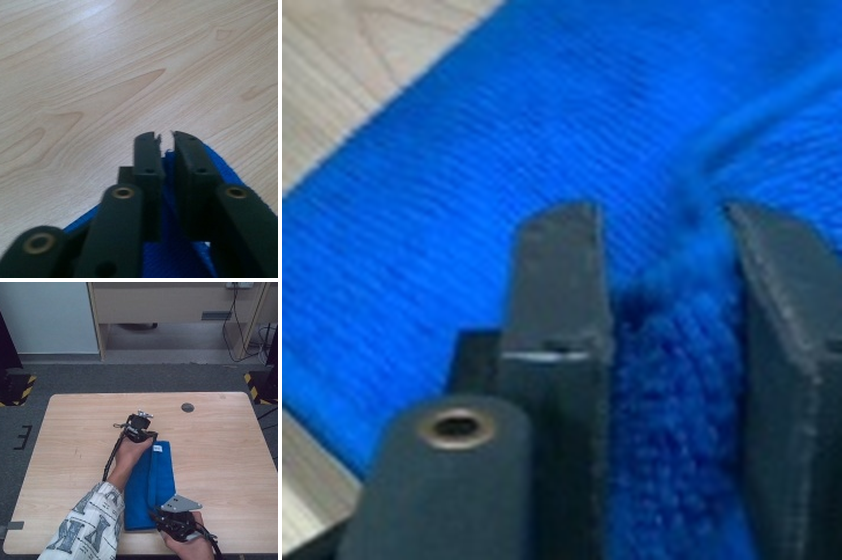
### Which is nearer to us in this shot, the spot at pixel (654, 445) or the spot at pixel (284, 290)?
Going with the spot at pixel (654, 445).

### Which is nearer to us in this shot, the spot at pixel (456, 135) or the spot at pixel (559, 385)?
Going with the spot at pixel (559, 385).

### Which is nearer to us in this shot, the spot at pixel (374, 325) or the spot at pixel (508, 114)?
Going with the spot at pixel (374, 325).

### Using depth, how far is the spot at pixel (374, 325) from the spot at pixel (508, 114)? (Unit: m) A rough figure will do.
~0.05 m

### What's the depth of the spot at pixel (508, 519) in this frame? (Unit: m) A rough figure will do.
Somewhere near 0.06 m.

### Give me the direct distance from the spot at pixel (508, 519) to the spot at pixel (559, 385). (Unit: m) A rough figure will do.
About 0.02 m, straight-line.

